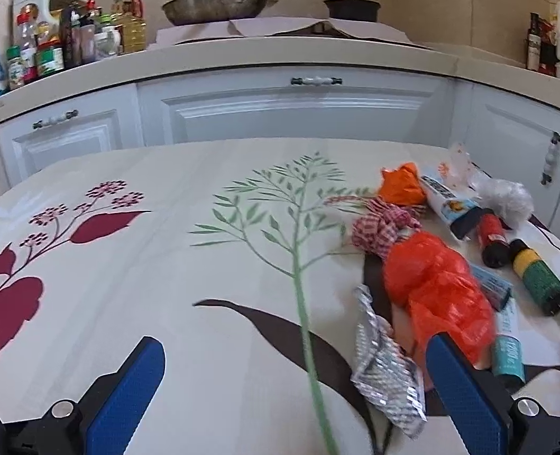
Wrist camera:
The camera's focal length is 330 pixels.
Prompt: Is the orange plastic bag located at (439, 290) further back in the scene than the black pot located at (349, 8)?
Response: no

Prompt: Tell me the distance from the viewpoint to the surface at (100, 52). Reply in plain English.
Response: From the lens, the surface at (100, 52) is about 641 millimetres away.

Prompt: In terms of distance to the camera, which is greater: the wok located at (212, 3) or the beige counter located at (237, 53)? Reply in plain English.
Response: Measured from the camera, the farther of the wok located at (212, 3) and the beige counter located at (237, 53) is the wok.

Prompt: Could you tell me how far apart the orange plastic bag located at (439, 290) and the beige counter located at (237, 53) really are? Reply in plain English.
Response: The distance of the orange plastic bag located at (439, 290) from the beige counter located at (237, 53) is about 628 millimetres.

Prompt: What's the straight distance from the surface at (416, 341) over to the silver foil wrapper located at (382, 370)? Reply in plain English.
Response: A string stretched from the surface at (416, 341) to the silver foil wrapper located at (382, 370) would measure 21 millimetres.

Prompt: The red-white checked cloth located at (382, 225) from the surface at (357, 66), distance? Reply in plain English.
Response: The distance of the red-white checked cloth located at (382, 225) from the surface at (357, 66) is about 600 millimetres.

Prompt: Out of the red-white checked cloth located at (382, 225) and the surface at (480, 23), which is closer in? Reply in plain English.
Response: Weighing the red-white checked cloth located at (382, 225) against the surface at (480, 23) for camera distance, the nearer is the red-white checked cloth located at (382, 225).

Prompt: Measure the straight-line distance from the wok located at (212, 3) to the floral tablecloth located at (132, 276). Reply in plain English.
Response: A string stretched from the wok located at (212, 3) to the floral tablecloth located at (132, 276) would measure 788 millimetres.

